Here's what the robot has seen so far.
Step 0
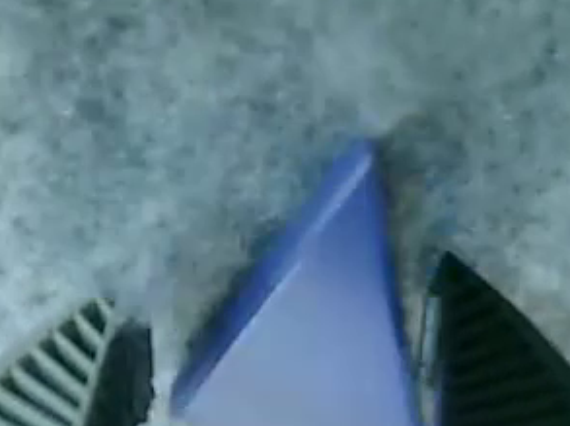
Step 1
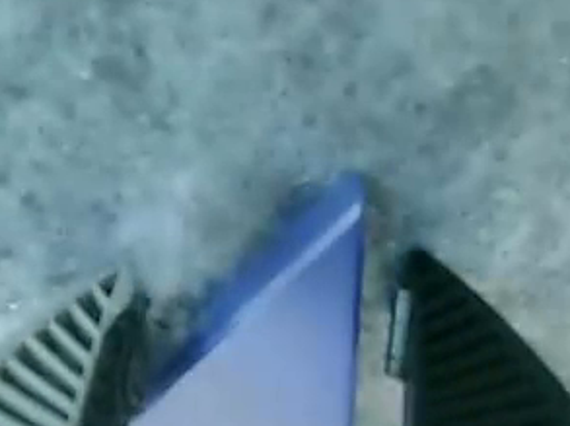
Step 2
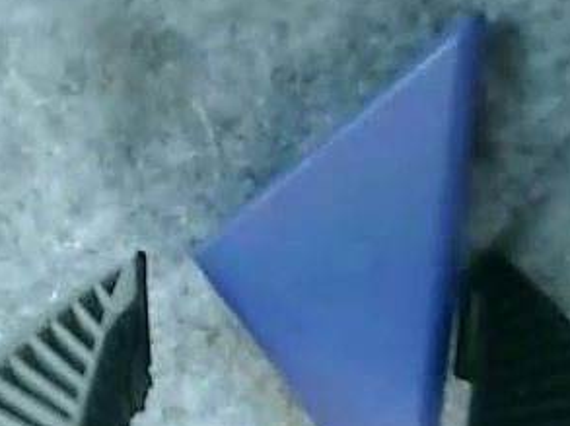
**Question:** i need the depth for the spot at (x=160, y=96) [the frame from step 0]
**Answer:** 10.1 cm.

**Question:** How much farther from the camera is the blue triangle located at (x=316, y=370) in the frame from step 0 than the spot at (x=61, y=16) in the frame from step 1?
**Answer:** 2.6 cm.

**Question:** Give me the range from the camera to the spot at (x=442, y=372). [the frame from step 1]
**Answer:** 10.1 cm.

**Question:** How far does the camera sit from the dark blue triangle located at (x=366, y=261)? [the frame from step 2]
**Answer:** 10.5 cm.

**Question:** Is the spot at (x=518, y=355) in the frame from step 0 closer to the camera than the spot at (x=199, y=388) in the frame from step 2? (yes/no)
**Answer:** Yes.

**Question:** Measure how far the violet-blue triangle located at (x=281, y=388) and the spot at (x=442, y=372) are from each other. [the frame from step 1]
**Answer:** 2.1 cm.

